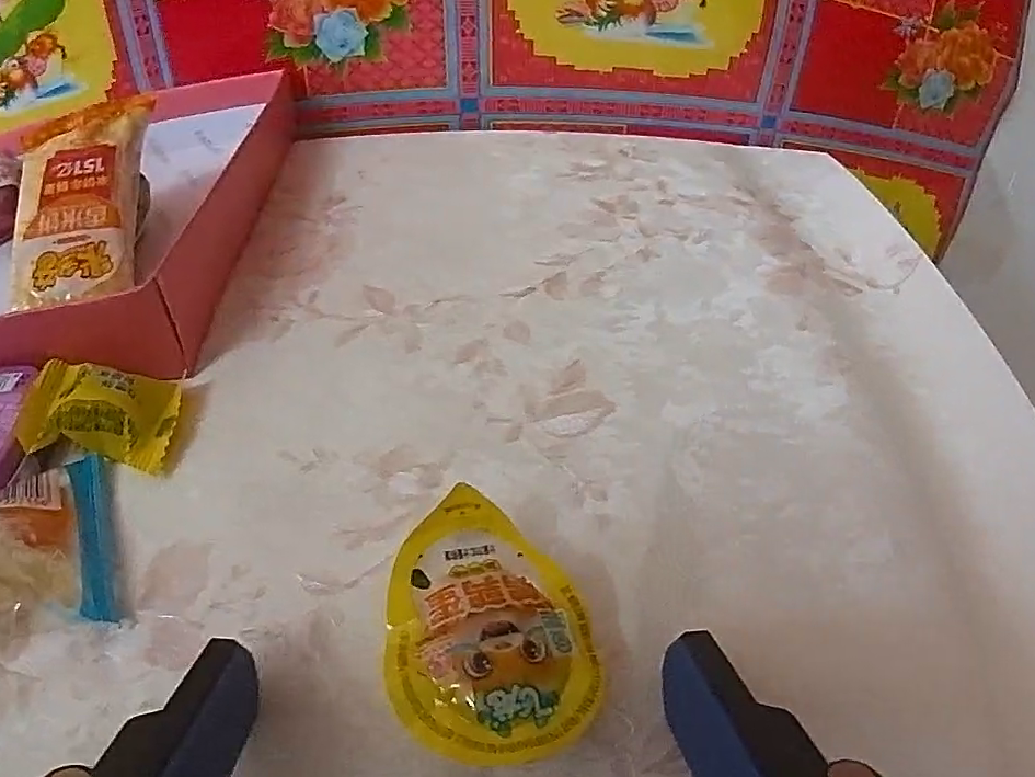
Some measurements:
the yellow packet at (494, 670) depth (from camera) (mm) = 98
breadth of the yellow packet at (494, 670) (mm) = 43
the orange rice cracker packet at (75, 235) depth from viewpoint (mm) = 169
